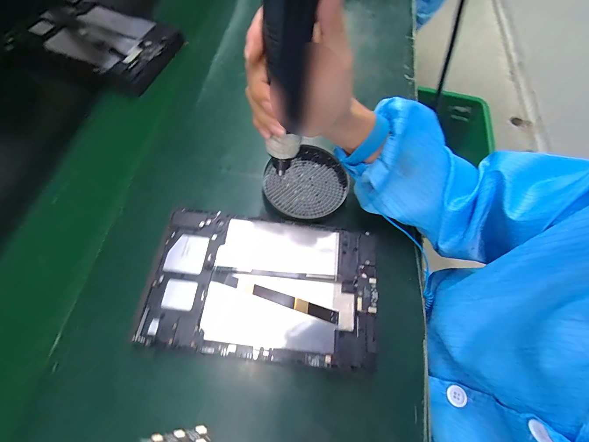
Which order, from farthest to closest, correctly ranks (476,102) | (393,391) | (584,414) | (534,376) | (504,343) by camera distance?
(476,102) → (393,391) → (504,343) → (534,376) → (584,414)

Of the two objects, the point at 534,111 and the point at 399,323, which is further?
the point at 534,111

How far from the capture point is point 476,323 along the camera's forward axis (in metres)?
0.277

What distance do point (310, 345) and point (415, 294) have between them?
149mm

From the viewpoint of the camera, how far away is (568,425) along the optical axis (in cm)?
17.9

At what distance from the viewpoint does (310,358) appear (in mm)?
270

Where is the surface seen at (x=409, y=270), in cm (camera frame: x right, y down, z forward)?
(15.5, 6.6, 36.7)

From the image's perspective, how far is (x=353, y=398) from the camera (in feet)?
0.966

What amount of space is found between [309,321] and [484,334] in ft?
0.563

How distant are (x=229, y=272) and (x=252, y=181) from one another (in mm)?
130

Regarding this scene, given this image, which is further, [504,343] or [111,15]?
[111,15]

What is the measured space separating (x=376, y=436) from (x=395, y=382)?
0.057 meters

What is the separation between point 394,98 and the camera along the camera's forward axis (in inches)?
10.67

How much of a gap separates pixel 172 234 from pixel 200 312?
0.095 metres

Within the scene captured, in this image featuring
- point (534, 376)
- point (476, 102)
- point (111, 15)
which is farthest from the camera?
point (476, 102)

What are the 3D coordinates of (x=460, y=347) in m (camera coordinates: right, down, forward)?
(0.175, 0.133, 0.287)

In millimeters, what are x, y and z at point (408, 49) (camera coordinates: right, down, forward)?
(202, -304, 485)

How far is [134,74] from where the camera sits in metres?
0.419

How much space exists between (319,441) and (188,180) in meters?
0.341

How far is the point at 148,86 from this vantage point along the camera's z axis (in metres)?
0.426

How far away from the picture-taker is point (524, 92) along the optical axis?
3.626 feet

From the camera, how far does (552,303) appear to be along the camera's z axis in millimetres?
216
